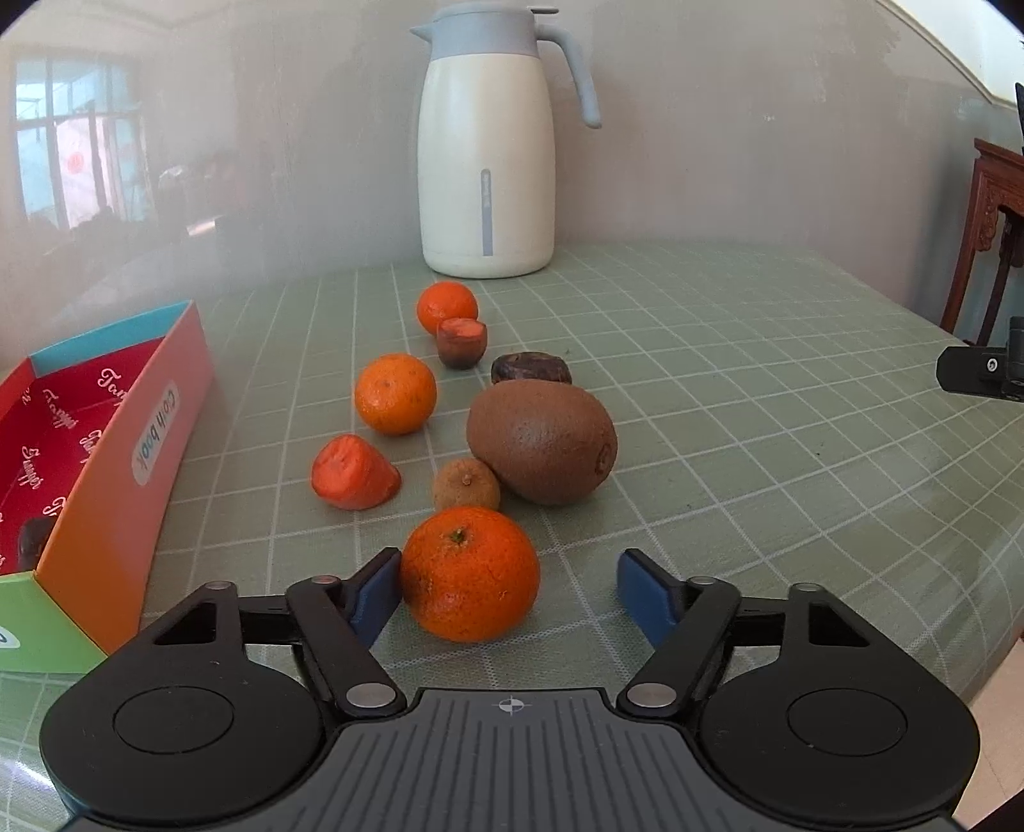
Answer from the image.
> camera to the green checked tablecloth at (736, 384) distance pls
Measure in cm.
26.4 cm.
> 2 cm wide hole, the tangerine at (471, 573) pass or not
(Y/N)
N.
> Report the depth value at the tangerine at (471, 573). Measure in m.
0.124 m.
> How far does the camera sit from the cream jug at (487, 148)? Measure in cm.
34.0 cm.
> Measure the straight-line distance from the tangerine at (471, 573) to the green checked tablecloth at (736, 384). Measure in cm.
21.5 cm.
